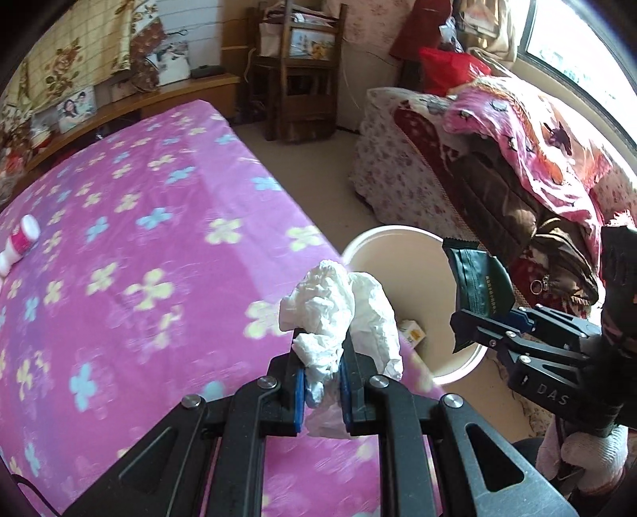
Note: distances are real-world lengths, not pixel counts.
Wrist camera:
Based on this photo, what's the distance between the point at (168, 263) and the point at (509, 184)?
68.1 cm
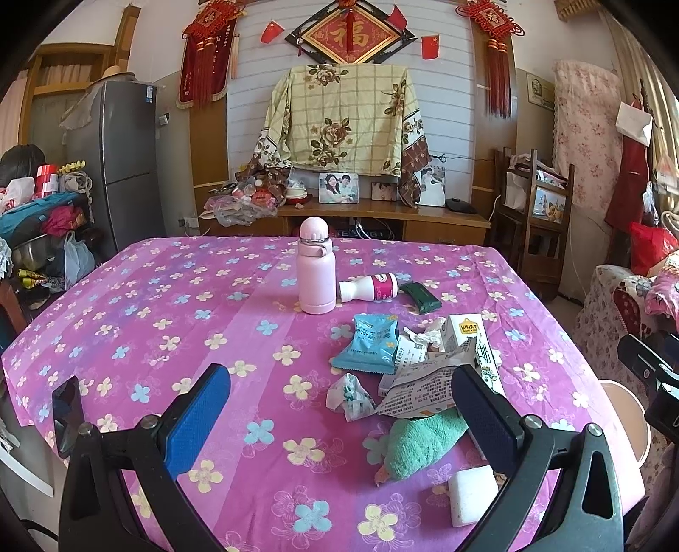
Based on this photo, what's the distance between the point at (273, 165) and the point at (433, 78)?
123.4 cm
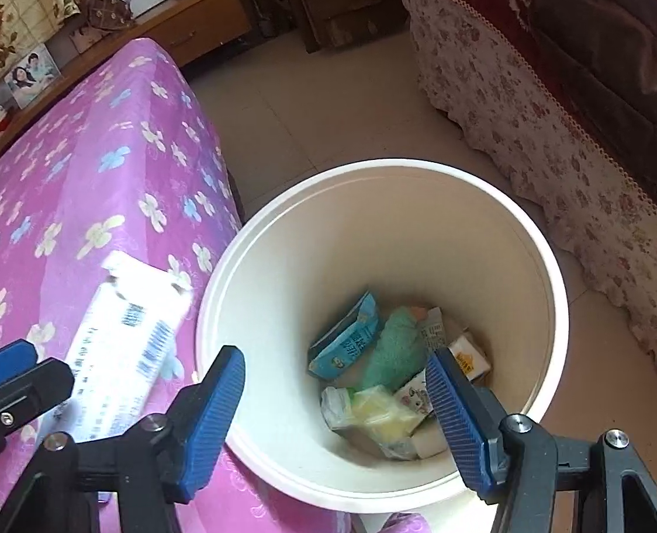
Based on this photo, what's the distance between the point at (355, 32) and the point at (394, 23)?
17.1 cm
